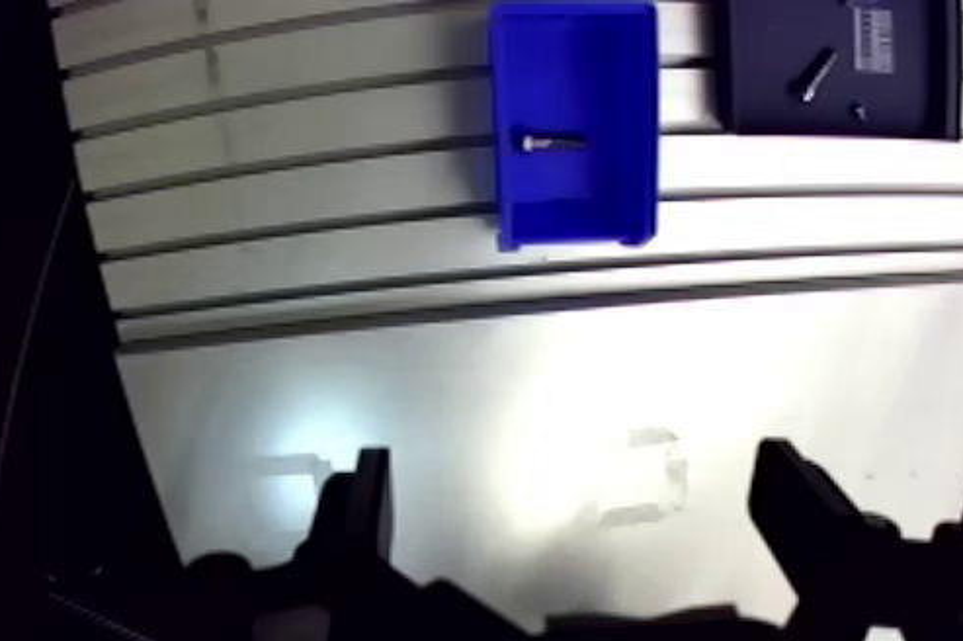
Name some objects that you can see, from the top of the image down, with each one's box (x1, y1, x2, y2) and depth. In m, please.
black plastic tray: [715, 0, 963, 139], 0.469 m
blue plastic bin: [490, 4, 658, 250], 0.491 m
metal bolt: [791, 47, 838, 104], 0.473 m
metal bolt: [520, 135, 586, 152], 0.498 m

